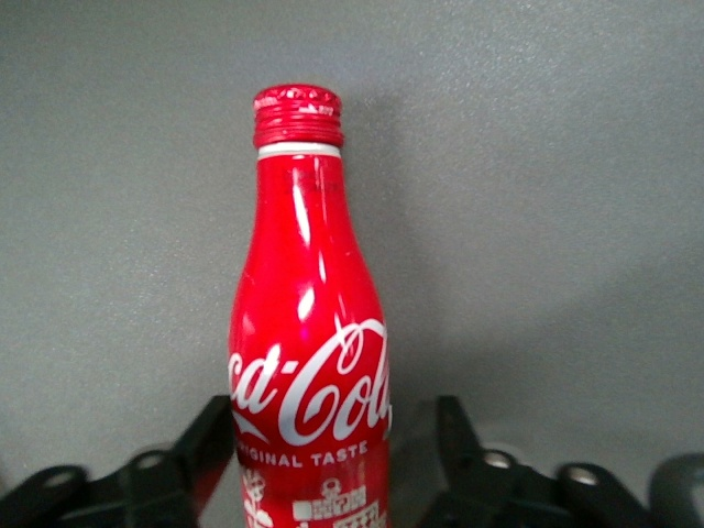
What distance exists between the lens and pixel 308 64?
0.156 metres

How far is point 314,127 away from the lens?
123mm

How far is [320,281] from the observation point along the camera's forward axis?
11.8 cm

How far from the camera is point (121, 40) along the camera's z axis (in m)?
0.165

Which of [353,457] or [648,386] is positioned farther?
[648,386]

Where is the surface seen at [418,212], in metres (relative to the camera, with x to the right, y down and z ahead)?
(0.022, -0.019, 0.155)

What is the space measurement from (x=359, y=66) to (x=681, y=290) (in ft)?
0.454

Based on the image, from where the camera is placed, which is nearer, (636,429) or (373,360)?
(373,360)

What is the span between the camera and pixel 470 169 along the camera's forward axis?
0.152 metres

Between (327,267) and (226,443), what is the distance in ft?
0.223

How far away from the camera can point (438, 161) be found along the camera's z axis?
153mm

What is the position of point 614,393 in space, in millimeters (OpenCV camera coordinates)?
(92, 46, 151)

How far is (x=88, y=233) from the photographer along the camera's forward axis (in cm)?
17.4

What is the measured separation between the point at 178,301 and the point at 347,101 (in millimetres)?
103

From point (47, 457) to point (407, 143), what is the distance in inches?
8.00

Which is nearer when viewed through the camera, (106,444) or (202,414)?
(202,414)

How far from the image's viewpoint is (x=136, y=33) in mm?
164

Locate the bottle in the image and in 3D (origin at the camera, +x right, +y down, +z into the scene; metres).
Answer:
[309,331], at (-0.013, 0.018, 0.114)
